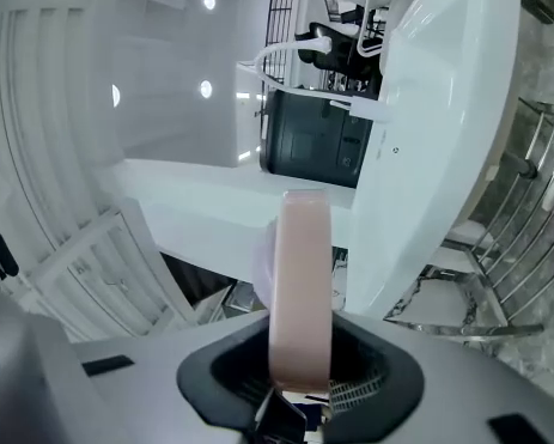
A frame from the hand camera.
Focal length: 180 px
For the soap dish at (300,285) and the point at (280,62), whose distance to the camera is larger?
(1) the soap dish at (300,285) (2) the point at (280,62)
2

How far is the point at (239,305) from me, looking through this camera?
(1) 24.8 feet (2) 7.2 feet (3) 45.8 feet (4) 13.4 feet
2

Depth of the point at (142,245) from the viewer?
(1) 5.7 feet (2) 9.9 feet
1

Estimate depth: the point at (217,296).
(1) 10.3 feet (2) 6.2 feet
1

